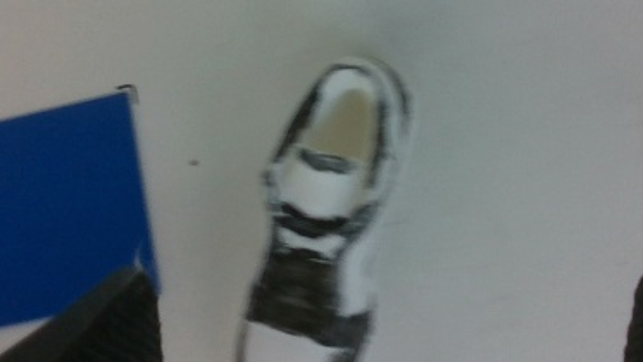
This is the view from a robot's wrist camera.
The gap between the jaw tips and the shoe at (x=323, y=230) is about 187 millimeters.
